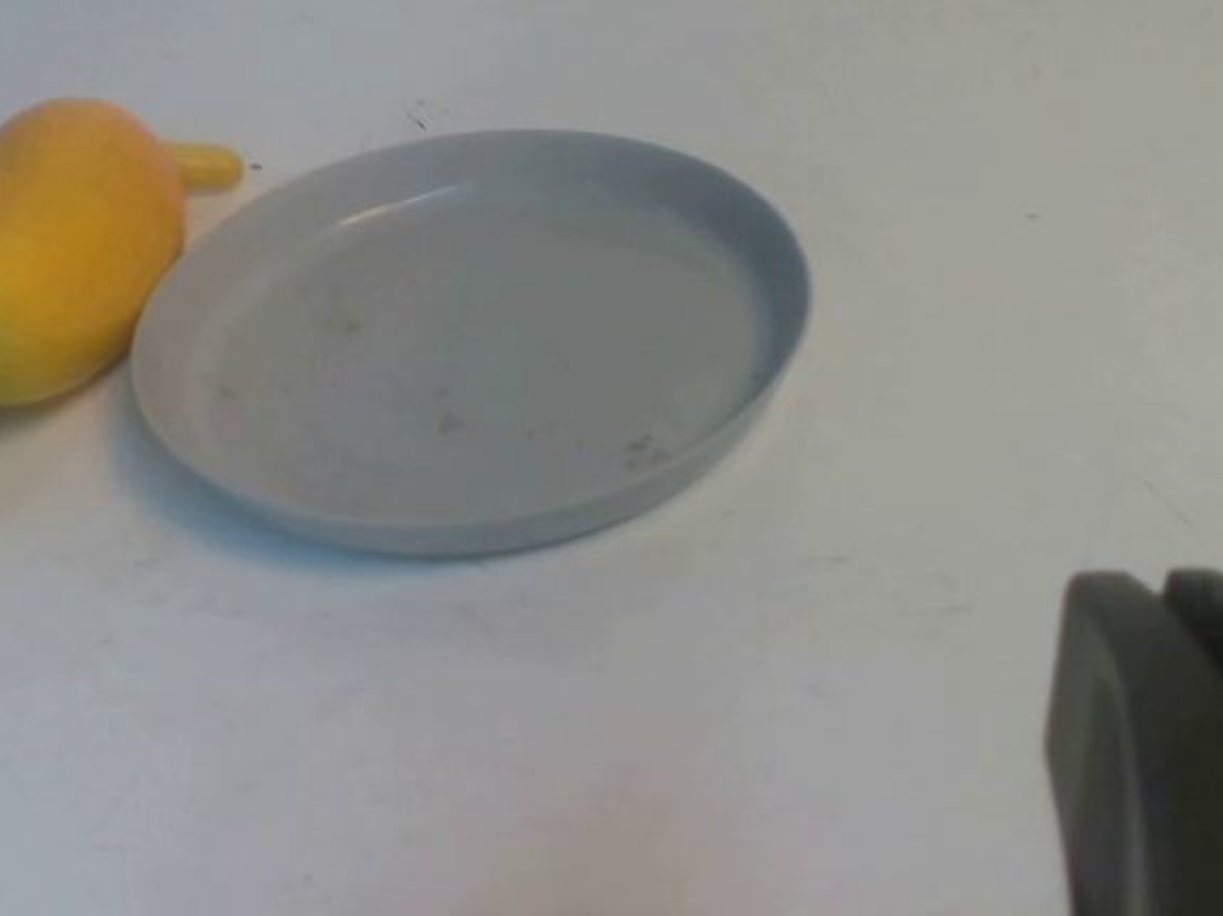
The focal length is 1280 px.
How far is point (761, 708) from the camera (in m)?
0.273
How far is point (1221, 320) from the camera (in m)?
0.368
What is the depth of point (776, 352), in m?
0.348
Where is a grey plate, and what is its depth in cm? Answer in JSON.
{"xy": [469, 341], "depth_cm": 36.4}
